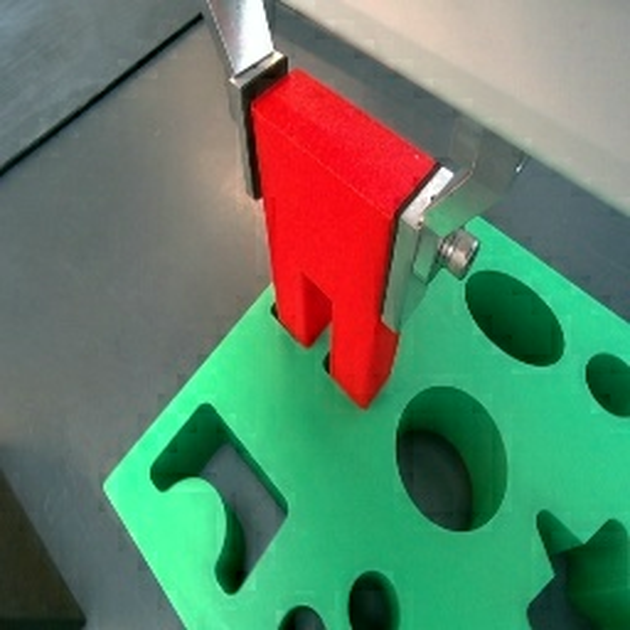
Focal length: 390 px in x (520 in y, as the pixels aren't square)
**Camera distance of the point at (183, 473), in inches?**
8.3 inches.

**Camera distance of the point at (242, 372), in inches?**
8.0 inches.

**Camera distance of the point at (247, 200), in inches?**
12.6 inches.

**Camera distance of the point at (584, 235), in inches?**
11.6 inches.

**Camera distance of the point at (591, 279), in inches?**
10.9 inches.

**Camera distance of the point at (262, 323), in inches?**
8.4 inches.

